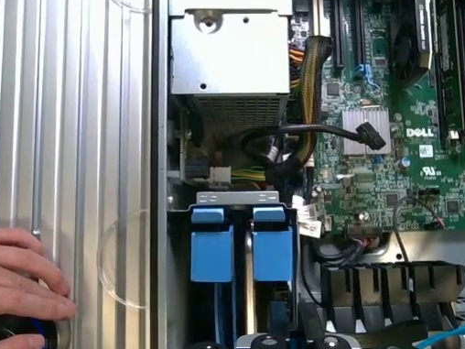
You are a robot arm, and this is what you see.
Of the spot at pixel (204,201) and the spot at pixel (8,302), the spot at pixel (8,302) is lower.
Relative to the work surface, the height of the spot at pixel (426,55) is 9 centimeters.
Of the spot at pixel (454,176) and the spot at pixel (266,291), the spot at pixel (266,291) is higher.
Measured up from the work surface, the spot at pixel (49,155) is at 0 centimeters.
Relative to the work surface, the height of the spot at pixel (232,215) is 15 centimeters.
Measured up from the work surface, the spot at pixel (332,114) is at 2 centimeters.
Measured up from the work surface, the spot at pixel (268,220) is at 16 centimeters.
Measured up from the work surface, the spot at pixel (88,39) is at 0 centimeters.
